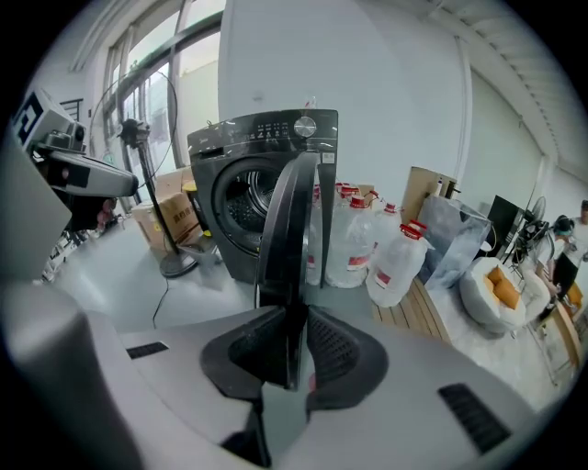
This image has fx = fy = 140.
Out of the surface at (385, 195) and the surface at (364, 134), which is closer in?
The surface at (364, 134)
How far off is the surface at (247, 147) from whoever took this picture in metres?
0.418 metres
Between the surface at (345, 265) and the surface at (195, 195), what's the distance in metres?
1.328 metres
Camera distance of the surface at (195, 195) in metres?
1.052 metres
If you stretched a string from the surface at (247, 147) straight to the surface at (410, 254), how long would it be in metres?
0.872 metres
Between the surface at (391, 224) and the surface at (410, 254), which is nearer the lens?
The surface at (410, 254)
Let me know the depth of the surface at (345, 265). Answer in metres.
0.727 metres
